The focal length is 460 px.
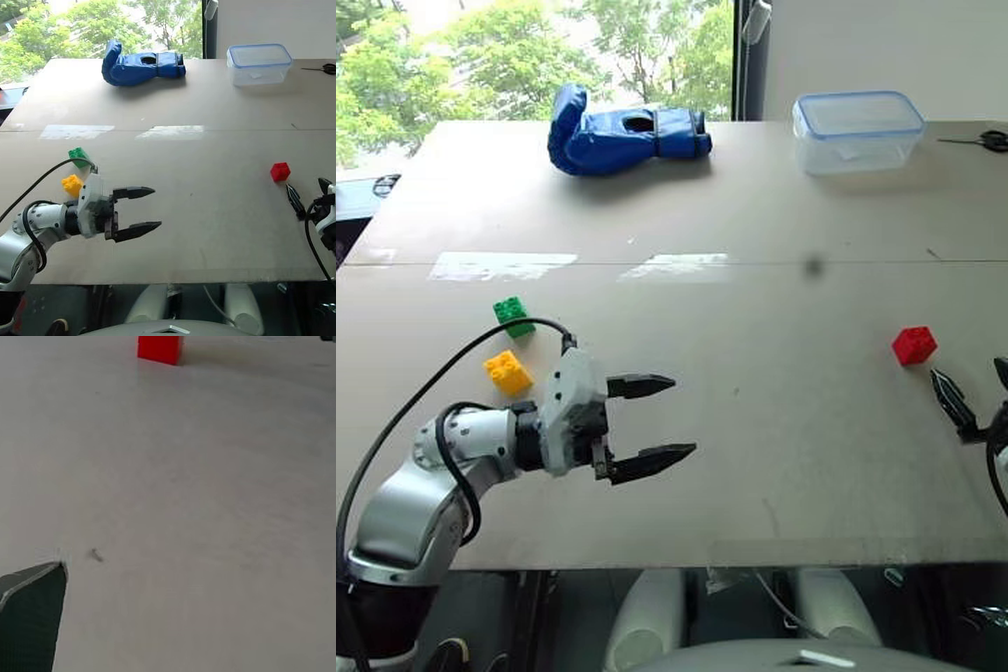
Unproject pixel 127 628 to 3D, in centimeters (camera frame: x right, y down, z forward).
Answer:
(-1.6, 4.8, 17.3)

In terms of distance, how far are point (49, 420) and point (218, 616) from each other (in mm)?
171

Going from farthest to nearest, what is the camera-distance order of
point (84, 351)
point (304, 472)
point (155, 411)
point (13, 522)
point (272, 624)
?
point (84, 351), point (155, 411), point (304, 472), point (13, 522), point (272, 624)

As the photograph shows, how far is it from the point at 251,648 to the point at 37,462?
0.503ft

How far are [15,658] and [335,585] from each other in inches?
6.34

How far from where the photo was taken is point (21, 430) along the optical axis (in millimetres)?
276

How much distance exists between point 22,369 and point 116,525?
0.180 meters

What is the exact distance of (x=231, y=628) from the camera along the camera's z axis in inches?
6.96

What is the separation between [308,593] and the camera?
0.194m

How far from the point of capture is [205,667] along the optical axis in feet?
0.530

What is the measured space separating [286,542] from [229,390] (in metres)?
0.158

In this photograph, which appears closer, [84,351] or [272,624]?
[272,624]

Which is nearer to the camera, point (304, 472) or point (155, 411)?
point (304, 472)

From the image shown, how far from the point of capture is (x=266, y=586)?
0.642 feet

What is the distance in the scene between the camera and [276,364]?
1.248 feet

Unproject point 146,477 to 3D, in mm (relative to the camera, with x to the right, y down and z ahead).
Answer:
(-12, -14, 251)

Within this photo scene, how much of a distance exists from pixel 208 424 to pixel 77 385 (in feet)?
0.321

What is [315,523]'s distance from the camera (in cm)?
23.2

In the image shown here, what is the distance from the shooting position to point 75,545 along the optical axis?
206mm

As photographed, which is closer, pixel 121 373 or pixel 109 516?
pixel 109 516

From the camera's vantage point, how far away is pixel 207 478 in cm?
25.5

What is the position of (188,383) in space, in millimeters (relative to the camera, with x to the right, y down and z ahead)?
(16, -88, 345)

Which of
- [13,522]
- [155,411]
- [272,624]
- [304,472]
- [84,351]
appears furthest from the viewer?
[84,351]
